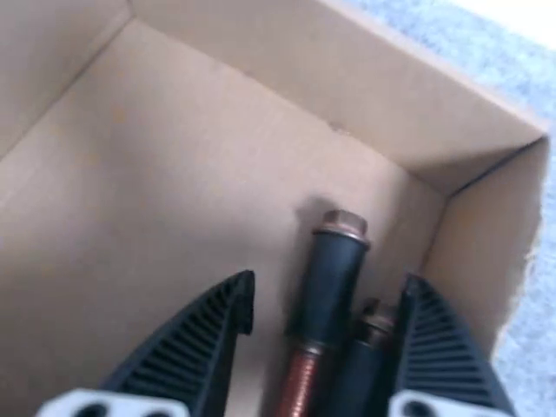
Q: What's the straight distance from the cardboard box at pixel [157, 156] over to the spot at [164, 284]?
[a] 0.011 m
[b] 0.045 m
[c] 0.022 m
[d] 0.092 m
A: b
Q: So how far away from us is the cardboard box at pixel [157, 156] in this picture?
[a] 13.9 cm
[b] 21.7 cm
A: a
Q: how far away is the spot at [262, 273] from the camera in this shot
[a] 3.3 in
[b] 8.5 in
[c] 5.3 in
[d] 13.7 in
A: c
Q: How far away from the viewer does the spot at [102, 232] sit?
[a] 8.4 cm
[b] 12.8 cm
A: b
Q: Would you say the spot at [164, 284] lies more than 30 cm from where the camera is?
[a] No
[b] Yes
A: a
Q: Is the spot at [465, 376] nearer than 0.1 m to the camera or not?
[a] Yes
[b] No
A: a
